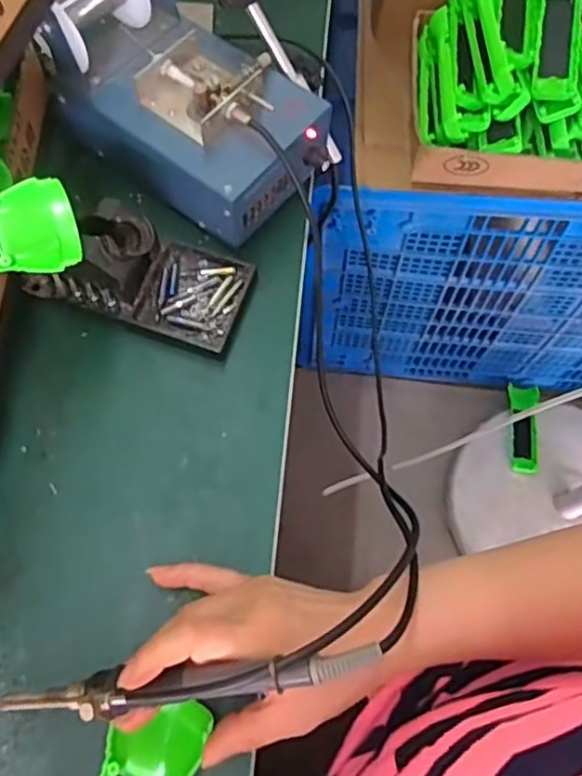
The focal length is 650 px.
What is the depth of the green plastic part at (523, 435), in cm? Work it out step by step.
Opposite edges: (523, 386), (523, 474)
Actual span ≈ 15.4 cm
Apparent span = 474 - 386 = 88 px
Distance from the camera = focal length · actual span / apparent span = 650 · 15.4 / 88 = 113.8 cm
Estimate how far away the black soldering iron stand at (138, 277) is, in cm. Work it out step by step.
Opposite edges: (23, 276), (229, 343)
Actual span ≈ 15.1 cm
Apparent span = √((229 - 23)² + (343 - 276)²) = 217 px
Distance from the camera = focal length · actual span / apparent span = 650 · 15.1 / 217 = 45.2 cm
